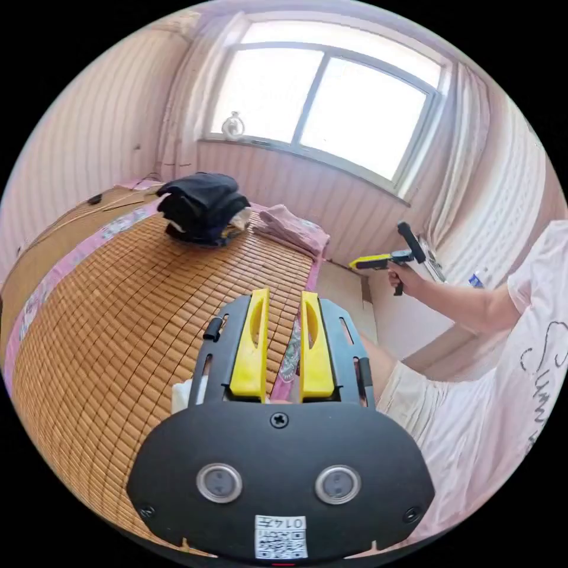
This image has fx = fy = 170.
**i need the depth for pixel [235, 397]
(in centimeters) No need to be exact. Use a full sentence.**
Looking through the camera, pixel [235, 397] is about 6 centimeters away.

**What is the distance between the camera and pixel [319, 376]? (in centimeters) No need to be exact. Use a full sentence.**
Seen from the camera, pixel [319, 376] lies at a depth of 7 centimeters.

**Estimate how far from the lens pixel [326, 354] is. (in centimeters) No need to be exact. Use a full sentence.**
Pixel [326, 354] lies at roughly 8 centimeters from the camera.

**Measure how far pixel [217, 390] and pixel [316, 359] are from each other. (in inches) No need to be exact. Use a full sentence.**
A straight line from pixel [217, 390] to pixel [316, 359] would be 2 inches long.

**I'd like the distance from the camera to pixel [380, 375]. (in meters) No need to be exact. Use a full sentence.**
Pixel [380, 375] sits 0.34 meters from the camera.

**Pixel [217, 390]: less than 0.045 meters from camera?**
nope

